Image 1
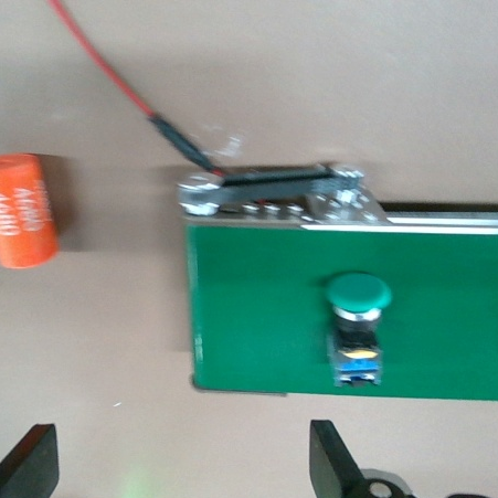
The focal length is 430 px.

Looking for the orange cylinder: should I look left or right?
left
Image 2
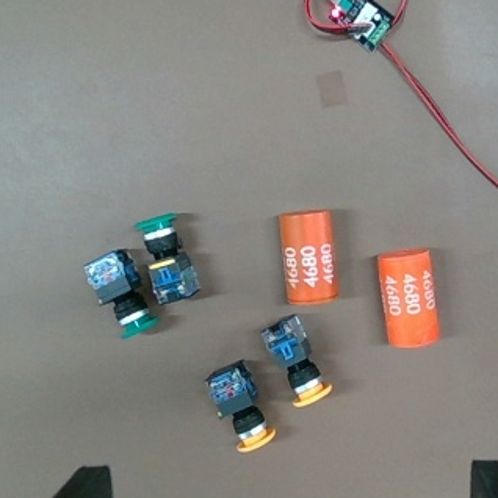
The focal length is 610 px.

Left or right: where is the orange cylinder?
right
